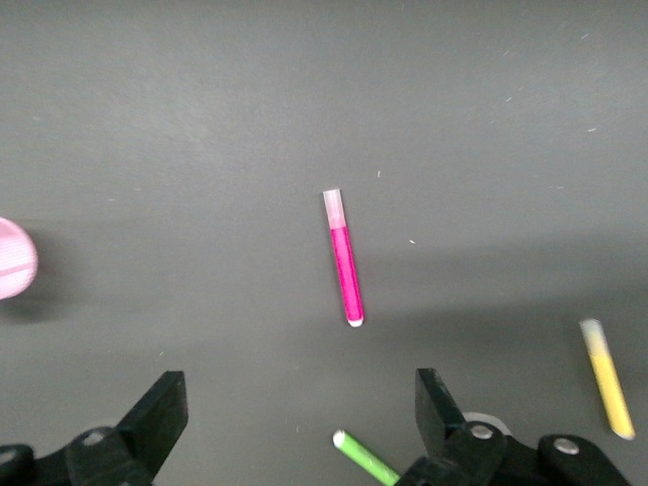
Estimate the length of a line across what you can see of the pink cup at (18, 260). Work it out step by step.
Physical size ≈ 6.3 cm
Edge pixels: (18, 227), (18, 293)
Size in pixels = 293 - 227 = 66 px
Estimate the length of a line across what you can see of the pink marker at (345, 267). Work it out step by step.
Physical size ≈ 13.4 cm
Edge pixels: (331, 189), (357, 326)
Size in pixels = sqrt((357 - 331)^2 + (326 - 189)^2) = 139 px
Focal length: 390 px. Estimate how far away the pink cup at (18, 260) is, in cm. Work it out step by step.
Depth = focal length * physical size / size in pixels = 390 * 6.3 / 66 = 37.2 cm
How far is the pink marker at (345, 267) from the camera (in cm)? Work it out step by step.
Depth = focal length * physical size / size in pixels = 390 * 13.4 / 139 = 37.6 cm
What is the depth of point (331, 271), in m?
0.384
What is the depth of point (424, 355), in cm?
39.9
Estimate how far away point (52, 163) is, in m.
0.364
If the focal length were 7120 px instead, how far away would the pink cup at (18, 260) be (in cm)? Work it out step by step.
Depth = focal length * physical size / size in pixels = 7120 * 6.3 / 66 = 679.6 cm
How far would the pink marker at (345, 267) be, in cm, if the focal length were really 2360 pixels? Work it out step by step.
Depth = focal length * physical size / size in pixels = 2360 * 13.4 / 139 = 227.5 cm
